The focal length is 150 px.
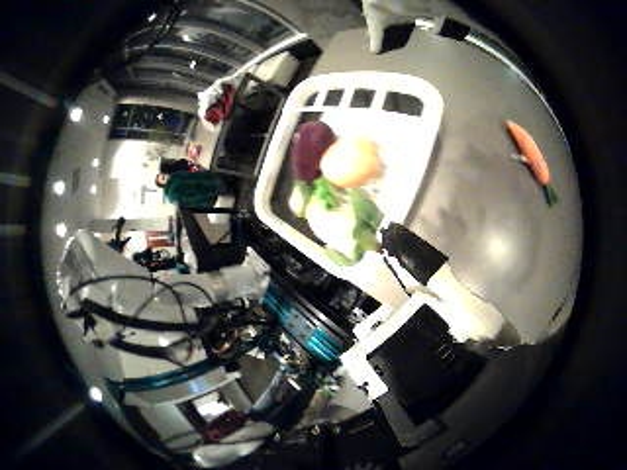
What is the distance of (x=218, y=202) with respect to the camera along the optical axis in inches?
67.16

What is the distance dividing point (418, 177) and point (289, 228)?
0.26 m

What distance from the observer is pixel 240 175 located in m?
1.30

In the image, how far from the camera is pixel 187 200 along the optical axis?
4.643ft

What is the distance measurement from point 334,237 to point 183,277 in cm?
39.9

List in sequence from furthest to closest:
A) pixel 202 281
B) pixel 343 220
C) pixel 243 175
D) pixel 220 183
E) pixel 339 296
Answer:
pixel 220 183 > pixel 243 175 > pixel 339 296 > pixel 202 281 > pixel 343 220

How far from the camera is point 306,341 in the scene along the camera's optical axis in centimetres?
36.7

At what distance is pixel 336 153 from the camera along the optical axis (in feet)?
0.73

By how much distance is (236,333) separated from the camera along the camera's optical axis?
390 mm

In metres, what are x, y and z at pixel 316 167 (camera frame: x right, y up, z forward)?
(0.011, 0.123, 0.269)

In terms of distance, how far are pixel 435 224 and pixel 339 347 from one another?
0.37 m

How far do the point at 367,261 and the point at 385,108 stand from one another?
298mm

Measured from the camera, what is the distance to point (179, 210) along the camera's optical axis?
0.85 m

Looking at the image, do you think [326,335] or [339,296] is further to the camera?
[339,296]

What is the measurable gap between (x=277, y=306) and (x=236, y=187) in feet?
6.45

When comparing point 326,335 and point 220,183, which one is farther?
point 220,183

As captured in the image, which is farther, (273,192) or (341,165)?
(273,192)

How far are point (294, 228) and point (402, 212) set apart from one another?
235mm

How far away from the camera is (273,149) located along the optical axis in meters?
0.33

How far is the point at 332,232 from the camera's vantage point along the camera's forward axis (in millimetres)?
237

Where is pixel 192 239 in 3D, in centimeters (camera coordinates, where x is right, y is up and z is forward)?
(-58.0, -4.0, 60.5)

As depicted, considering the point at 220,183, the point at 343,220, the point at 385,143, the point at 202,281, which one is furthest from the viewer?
the point at 220,183

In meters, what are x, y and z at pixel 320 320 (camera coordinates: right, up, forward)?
(0.025, -0.232, 0.351)
